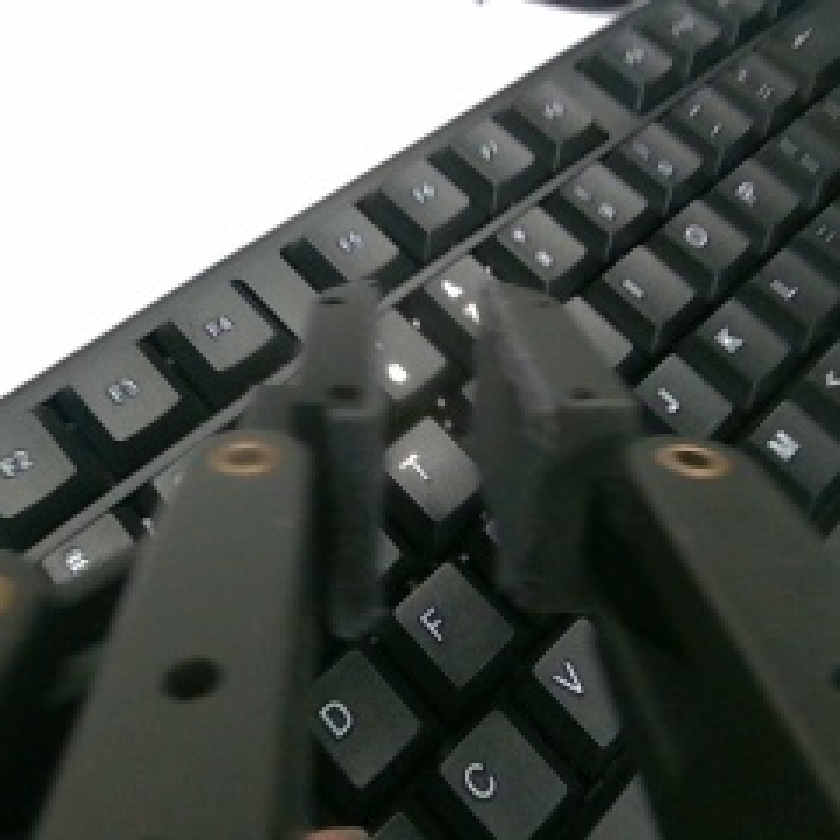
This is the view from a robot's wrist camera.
Input: Is the key near (453, 638) more than 0.037 meters in width? (Y/N)
Output: N
Input: The key near (453, 638) and the black keyboard near (792, 183): which one is nearer to the camera?
Output: the key
